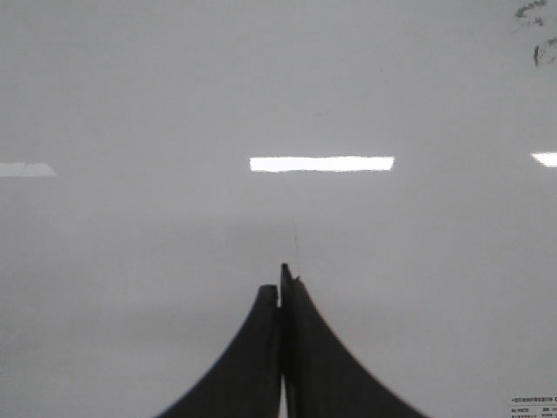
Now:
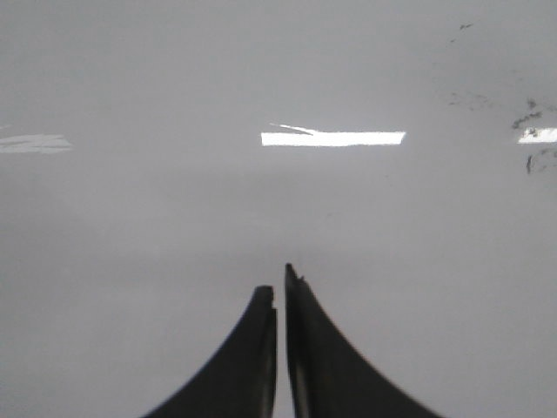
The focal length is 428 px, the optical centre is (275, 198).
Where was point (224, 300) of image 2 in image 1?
[197, 215]
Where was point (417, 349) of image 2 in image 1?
[420, 268]
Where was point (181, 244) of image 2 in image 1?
[149, 150]
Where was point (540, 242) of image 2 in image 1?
[554, 141]
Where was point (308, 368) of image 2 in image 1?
on the gripper
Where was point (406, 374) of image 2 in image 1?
[408, 297]
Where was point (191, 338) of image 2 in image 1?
[159, 261]
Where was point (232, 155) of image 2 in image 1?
[208, 47]
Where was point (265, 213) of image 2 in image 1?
[245, 113]
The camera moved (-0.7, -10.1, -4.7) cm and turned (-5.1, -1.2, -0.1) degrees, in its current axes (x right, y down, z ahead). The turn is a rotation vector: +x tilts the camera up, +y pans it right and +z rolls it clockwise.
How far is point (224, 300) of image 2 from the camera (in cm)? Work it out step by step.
Same point in image 1: (197, 215)
Lens distortion: small
Corrected for the turn = (197, 215) rotated by (5.1, 1.2, 0.1) degrees = (206, 177)
Parallax in y = 177 - 300 = -123 px
Pixels from centre = 177 - 198 = -21 px
Depth = (focal length * move down - pixels from centre * move ahead) / parallax = (428 * (-10.1) - (-21) * (-4.7)) / (-123) = (-4322.8 - 98.7) / (-123) = -4421.5 / (-123) = 35.9 cm
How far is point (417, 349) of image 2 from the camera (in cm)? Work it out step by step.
Same point in image 1: (420, 268)
Lens distortion: small
Corrected for the turn = (420, 268) rotated by (5.1, 1.2, 0.1) degrees = (428, 230)
Parallax in y = 230 - 349 = -119 px
Pixels from centre = 230 - 198 = 32 px
Depth = (focal length * move down - pixels from centre * move ahead) / parallax = (428 * (-10.1) - 32 * (-4.7)) / (-119) = (-4322.8 - (-150.4)) / (-119) = -4172.4 / (-119) = 35.1 cm
